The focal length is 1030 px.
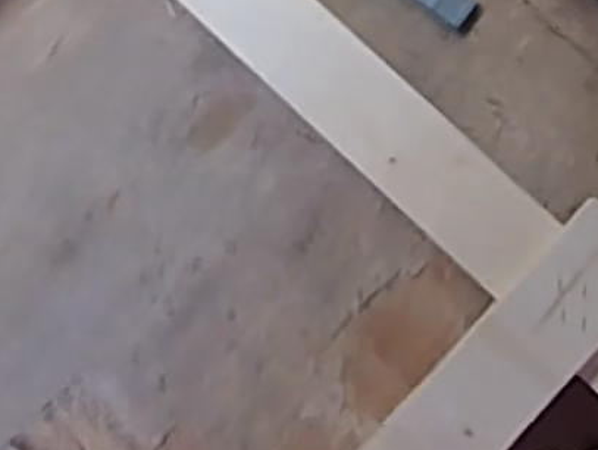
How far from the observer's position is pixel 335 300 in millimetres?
785

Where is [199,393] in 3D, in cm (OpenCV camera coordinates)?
(-7.3, 12.5, 79.9)

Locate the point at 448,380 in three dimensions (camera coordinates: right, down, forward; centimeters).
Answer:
(10.4, 10.7, 71.0)

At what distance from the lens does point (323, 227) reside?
79.3cm

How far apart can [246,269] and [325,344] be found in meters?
0.084

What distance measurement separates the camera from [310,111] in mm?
756

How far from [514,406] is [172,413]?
0.261 meters

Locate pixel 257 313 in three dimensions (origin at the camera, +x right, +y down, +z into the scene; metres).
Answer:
(-0.030, 0.067, 0.796)

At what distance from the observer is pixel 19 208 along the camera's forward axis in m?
0.829

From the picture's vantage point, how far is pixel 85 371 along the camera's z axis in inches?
31.96

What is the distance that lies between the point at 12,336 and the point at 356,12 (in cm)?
35.9

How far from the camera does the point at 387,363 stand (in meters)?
0.779

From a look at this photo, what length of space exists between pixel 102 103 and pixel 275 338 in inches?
8.97

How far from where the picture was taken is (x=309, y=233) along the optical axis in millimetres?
795

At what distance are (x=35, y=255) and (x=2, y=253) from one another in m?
0.026

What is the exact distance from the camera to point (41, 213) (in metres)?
0.826

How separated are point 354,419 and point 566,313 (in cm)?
18.4

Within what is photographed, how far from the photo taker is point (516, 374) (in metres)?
0.696
